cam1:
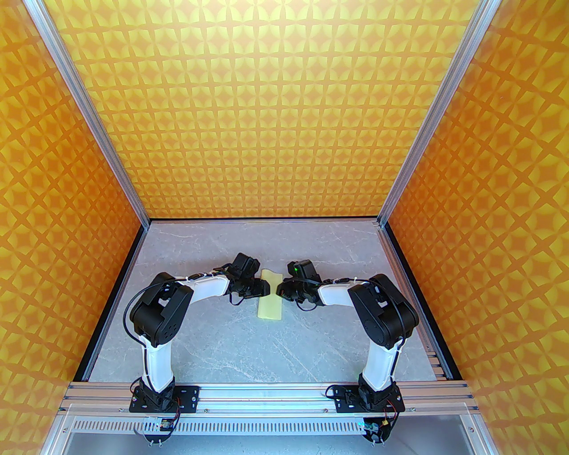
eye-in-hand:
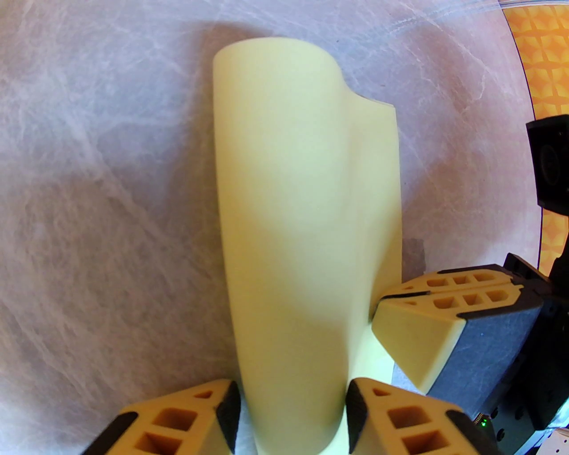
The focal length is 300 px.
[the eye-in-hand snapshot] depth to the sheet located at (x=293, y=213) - 2.9 inches.
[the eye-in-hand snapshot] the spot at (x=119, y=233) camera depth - 2.7 inches.
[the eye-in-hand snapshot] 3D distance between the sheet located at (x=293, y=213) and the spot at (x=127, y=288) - 1.9 inches.
